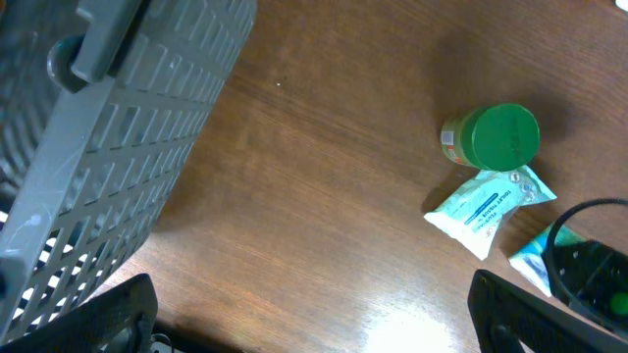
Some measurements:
The photo places the grey slatted basket seen at x=108, y=127 at a depth of 0.167 metres.
Between the point at x=159, y=294 and the grey slatted basket seen at x=108, y=127, the distance is 0.326 metres.
Looking through the camera, the point at x=362, y=308 is about 0.415 metres away.
Measured point to point, the point at x=75, y=121 and the point at x=581, y=333 are 0.193 metres apart.
Of the point at x=581, y=333 and the point at x=75, y=121, the one in front from the camera's view is the point at x=581, y=333.
In this image, the depth of the point at x=461, y=45 is roughly 0.375 metres.
The vector from the point at x=588, y=96 to the point at x=592, y=180 has a length of 0.103 metres.
